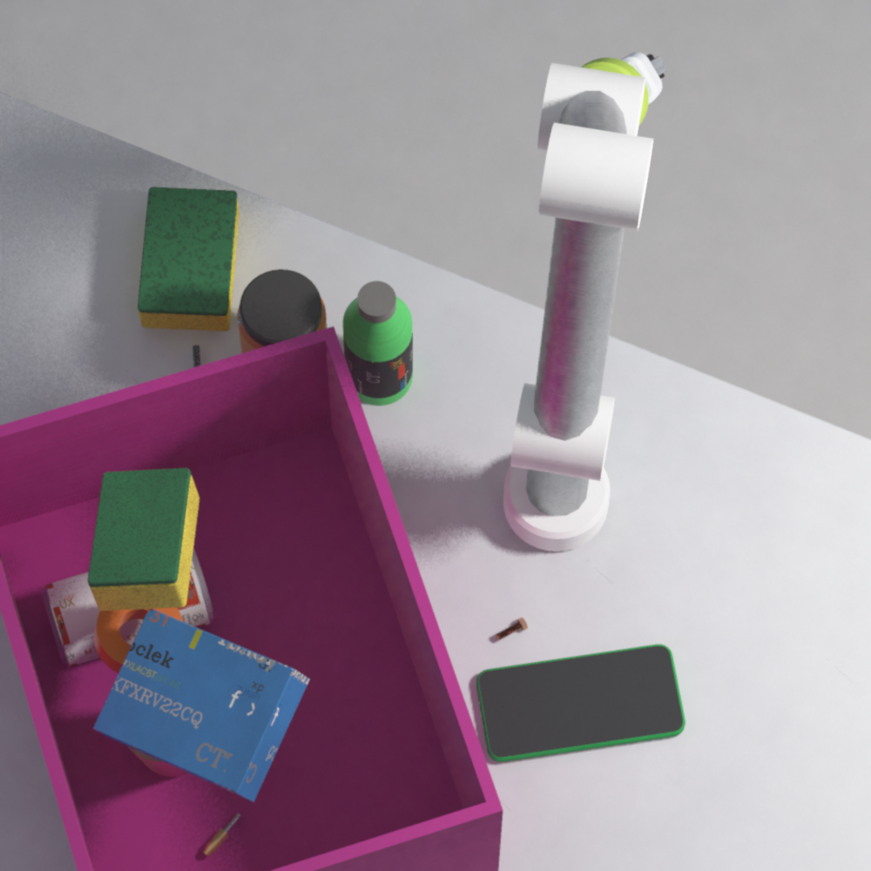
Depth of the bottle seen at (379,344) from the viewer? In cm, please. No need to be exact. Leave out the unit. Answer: 251
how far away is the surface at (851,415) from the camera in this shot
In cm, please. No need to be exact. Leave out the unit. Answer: 338
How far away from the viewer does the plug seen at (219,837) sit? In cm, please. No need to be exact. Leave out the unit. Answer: 246
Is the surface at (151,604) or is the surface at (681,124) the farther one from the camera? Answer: surface at (681,124)
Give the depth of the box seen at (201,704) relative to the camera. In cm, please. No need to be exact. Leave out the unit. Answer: 236
